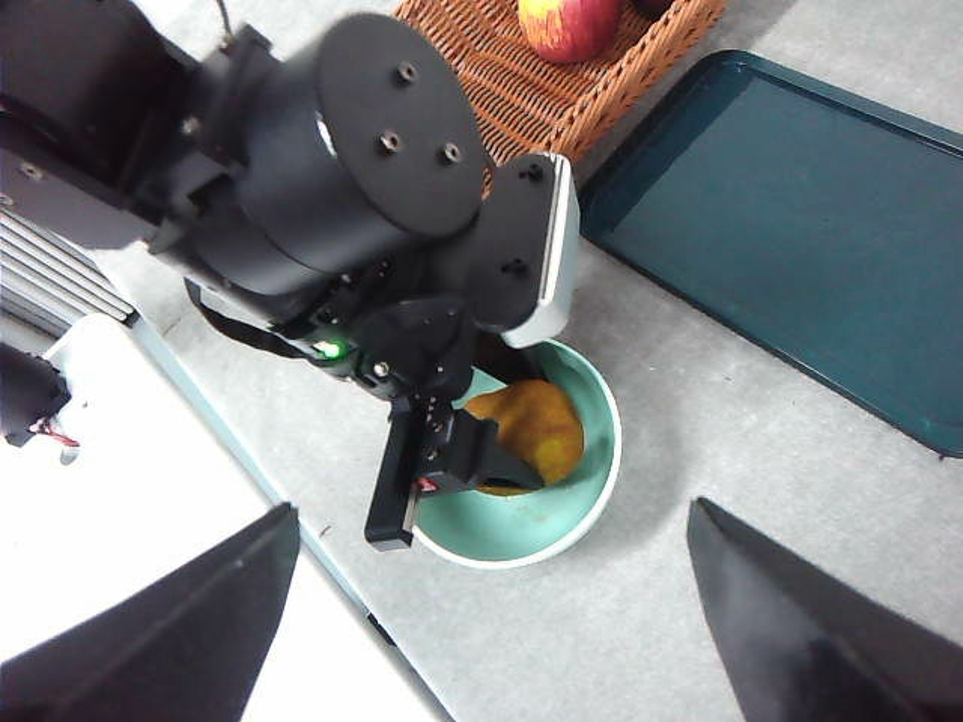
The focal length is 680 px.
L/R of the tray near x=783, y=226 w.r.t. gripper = right
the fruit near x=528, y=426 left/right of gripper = right
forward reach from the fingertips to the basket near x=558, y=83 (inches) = 16.5
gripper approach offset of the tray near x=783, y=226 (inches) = 11.4
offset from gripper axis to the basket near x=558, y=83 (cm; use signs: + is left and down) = [-4.7, -8.0]
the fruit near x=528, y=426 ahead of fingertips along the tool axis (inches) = 7.2
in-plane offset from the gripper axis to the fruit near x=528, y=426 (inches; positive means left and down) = [-0.6, 2.9]
